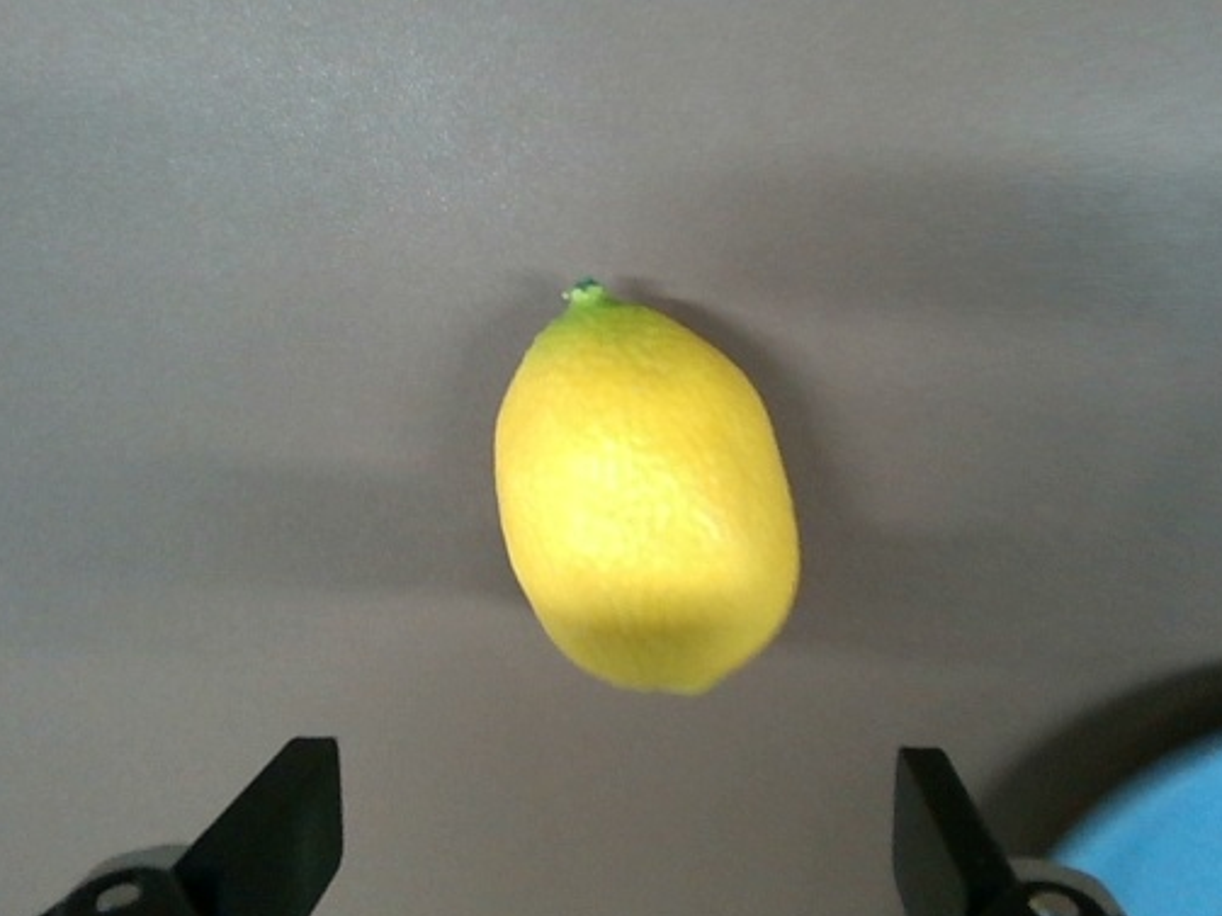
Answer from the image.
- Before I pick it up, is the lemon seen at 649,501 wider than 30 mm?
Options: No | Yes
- Yes
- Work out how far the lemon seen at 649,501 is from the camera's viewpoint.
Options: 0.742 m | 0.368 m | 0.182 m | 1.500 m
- 0.182 m
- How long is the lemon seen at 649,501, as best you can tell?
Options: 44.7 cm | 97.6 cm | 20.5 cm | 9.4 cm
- 9.4 cm
